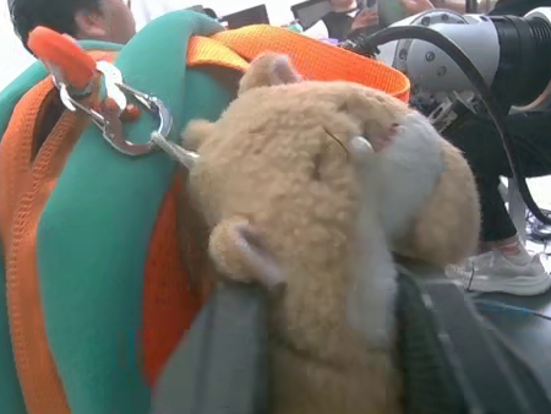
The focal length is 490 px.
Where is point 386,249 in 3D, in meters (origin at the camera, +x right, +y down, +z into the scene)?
(0.020, 0.008, 0.086)

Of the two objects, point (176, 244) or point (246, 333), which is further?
point (176, 244)

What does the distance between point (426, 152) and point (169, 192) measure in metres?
0.052

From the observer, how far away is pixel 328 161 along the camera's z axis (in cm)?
8.5

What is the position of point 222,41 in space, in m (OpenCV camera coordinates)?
(-0.016, -0.049, 0.145)

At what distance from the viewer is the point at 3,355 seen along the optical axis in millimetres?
105

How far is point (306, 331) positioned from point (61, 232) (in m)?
0.053

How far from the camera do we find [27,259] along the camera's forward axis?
10.0 cm

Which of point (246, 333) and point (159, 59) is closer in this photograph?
point (246, 333)

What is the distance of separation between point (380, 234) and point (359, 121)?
0.069ft

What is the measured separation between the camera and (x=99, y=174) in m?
0.099

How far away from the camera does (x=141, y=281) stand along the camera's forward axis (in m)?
0.094

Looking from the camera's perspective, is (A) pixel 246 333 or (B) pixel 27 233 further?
(B) pixel 27 233

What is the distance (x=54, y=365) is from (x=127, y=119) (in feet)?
0.177

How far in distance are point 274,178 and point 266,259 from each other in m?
0.015

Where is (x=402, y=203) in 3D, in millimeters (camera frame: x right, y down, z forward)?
(24, -1, 90)

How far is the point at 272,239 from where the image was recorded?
82 millimetres

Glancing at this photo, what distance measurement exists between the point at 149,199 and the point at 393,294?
2.03 inches

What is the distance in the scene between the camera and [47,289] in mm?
93

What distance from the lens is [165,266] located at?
0.325 feet

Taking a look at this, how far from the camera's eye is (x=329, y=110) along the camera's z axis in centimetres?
8.8
